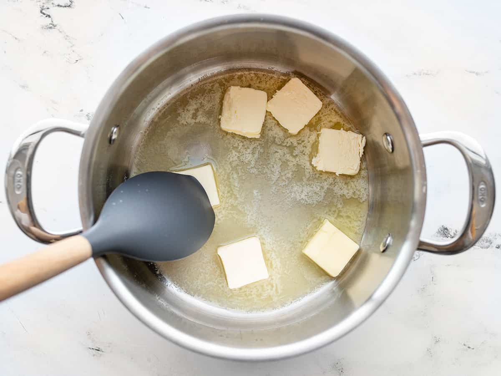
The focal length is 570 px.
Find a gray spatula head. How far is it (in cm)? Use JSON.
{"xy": [154, 218], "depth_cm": 40.8}
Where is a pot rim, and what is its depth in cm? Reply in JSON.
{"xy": [389, 277], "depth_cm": 39.4}
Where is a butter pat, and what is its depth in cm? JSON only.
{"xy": [330, 248], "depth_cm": 46.7}
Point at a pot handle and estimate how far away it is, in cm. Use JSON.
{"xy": [24, 177], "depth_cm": 37.7}
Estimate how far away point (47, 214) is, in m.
0.469
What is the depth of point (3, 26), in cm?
46.7
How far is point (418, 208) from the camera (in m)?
0.400
